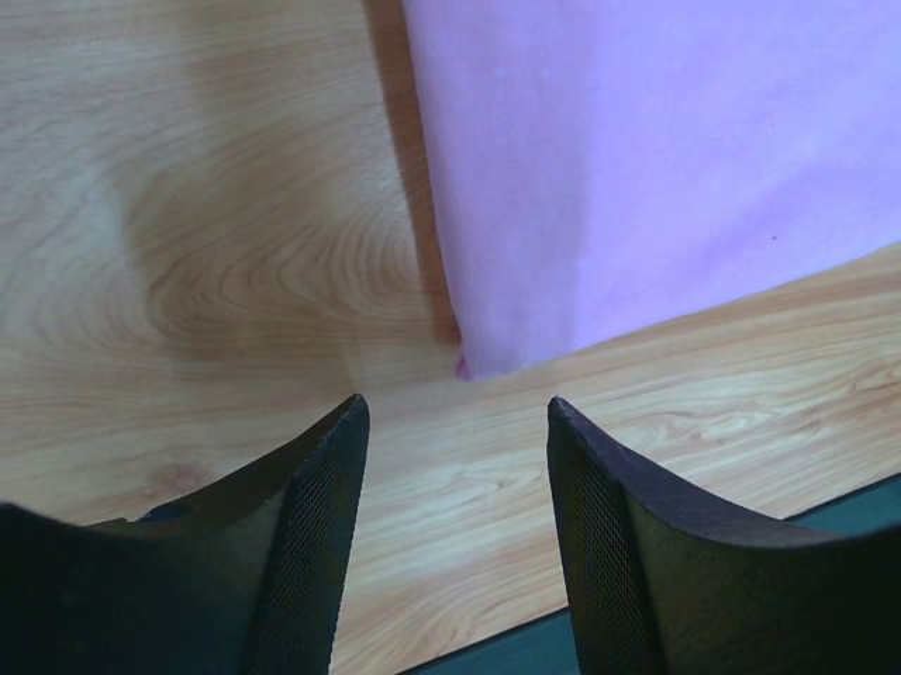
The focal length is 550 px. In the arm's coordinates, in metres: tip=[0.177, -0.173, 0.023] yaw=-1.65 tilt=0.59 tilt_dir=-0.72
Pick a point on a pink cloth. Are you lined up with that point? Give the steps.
Pink cloth: at (645, 162)
Where the gripper would land: (434, 389)
Offset right in the picture: about 0.054 m
Offset up in the picture: about 0.064 m
Picture right, in the arm's axes = (cos(yaw), sin(yaw)) = (cos(-1.65), sin(-1.65)) = (-0.079, -0.997)
Picture up, in the arm's axes = (-sin(yaw), cos(yaw)) = (0.997, -0.079)
Move = offset right * picture right + offset up * picture up = 0.054 * (-0.079, -0.997) + 0.064 * (0.997, -0.079) = (0.060, -0.059) m
Target = tip + move = (0.177, -0.173) + (0.060, -0.059) = (0.237, -0.232) m
Length of the move = sqrt(0.060^2 + (-0.059)^2) = 0.084 m
Lined up (within 0.02 m)? 0.084 >= 0.02, so no
